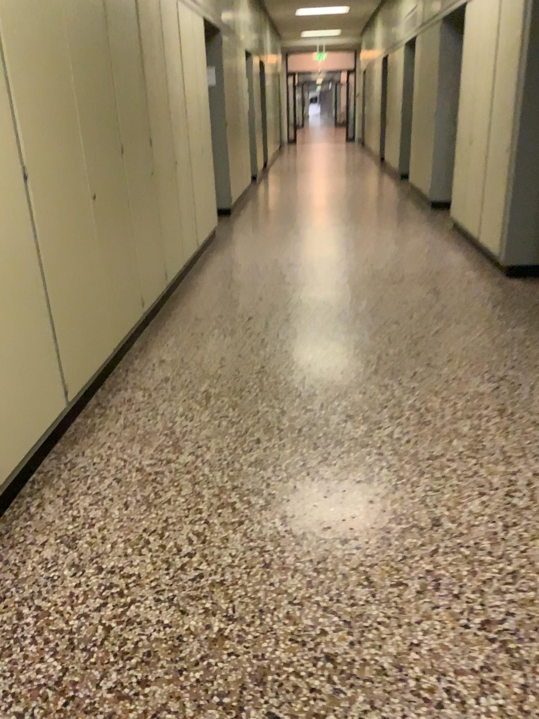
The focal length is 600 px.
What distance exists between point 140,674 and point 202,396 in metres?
1.65

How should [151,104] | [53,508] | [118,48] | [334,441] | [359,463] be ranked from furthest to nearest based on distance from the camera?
[151,104], [118,48], [334,441], [359,463], [53,508]

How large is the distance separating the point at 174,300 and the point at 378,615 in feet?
10.8

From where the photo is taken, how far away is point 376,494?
7.40 ft

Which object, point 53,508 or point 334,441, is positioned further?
point 334,441

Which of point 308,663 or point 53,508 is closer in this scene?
point 308,663

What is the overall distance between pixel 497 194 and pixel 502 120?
1.78 feet

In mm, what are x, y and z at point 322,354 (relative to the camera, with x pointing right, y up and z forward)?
(326, -14, 3576)

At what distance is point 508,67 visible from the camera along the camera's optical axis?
4461 mm

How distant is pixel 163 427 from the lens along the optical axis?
110 inches

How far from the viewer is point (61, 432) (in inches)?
108

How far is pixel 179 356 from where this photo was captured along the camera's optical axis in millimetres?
3609

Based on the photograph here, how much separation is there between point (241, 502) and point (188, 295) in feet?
9.02

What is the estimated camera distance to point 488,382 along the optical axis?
3111 mm

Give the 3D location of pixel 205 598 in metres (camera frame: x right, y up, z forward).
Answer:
(-0.19, -0.74, 1.80)

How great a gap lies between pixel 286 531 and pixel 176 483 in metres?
0.53

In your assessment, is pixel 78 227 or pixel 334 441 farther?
pixel 78 227

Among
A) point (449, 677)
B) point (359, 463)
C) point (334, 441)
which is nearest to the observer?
point (449, 677)

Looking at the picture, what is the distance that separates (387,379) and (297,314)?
3.90 feet

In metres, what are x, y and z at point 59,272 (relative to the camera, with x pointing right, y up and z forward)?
(-0.91, 0.34, 2.60)

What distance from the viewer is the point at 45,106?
247 cm

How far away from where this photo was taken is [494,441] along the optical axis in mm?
2559

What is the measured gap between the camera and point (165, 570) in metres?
1.91
